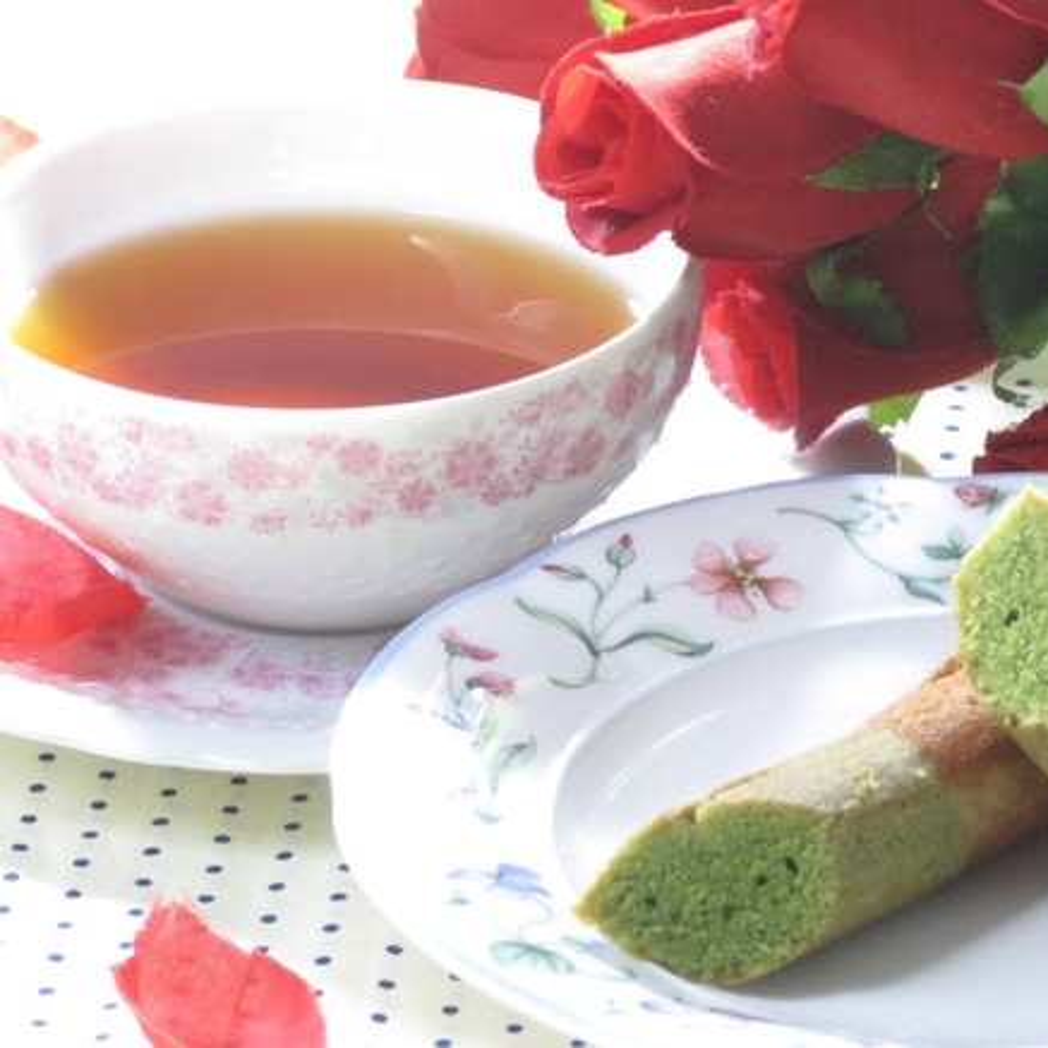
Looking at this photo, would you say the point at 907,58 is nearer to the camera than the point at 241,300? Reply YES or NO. YES
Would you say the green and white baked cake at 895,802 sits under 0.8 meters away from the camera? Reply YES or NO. YES
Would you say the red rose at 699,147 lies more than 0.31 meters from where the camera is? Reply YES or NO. YES
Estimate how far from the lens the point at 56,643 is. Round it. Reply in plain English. It's 0.60 meters away.
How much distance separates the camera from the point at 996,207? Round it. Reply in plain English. About 0.60 meters.
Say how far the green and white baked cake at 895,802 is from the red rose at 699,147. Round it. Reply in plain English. Straight line: 0.11 meters.
